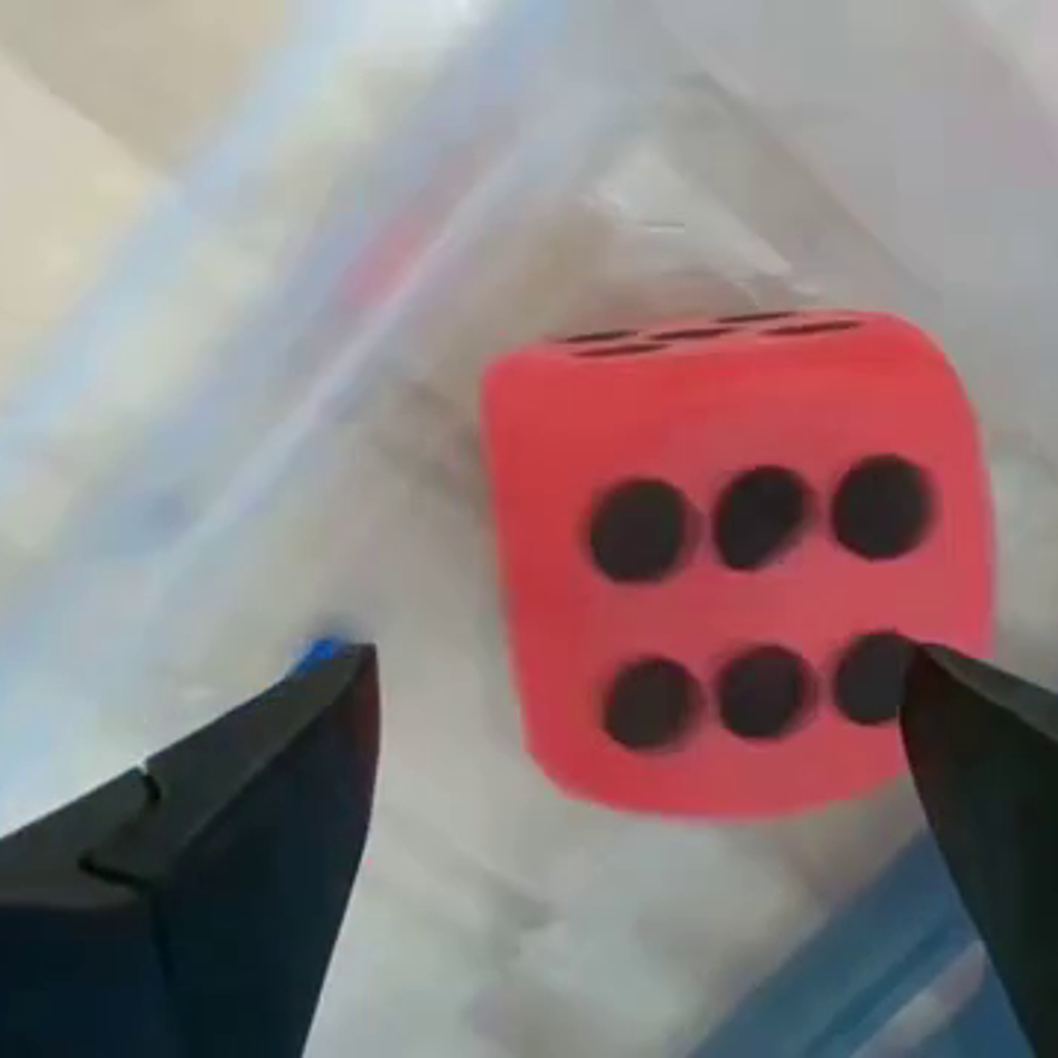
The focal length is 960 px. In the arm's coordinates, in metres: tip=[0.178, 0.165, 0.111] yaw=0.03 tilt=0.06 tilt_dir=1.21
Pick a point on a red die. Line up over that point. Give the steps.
Red die: at (739, 468)
Going straight down, the gripper lands at: (624, 554)
Gap right in the picture ≈ 0.018 m
Gap up in the picture ≈ 0.013 m
Picture right, in the arm's axes = (cos(yaw), sin(yaw)) = (cos(0.03), sin(0.03)) = (1.000, 0.030)
Picture up, in the arm's axes = (-sin(yaw), cos(yaw)) = (-0.030, 1.000)
Move = gap right × picture right + gap up × picture up = 0.018 × (1.000, 0.030) + 0.013 × (-0.030, 1.000) = (0.018, 0.014) m
New position = tip + move = (0.178, 0.165) + (0.018, 0.014) = (0.196, 0.179) m
Length of the move = √(0.018² + 0.014²) = 0.023 m
Lined up already (within 0.02 m)? 0.023 ≥ 0.02, so no
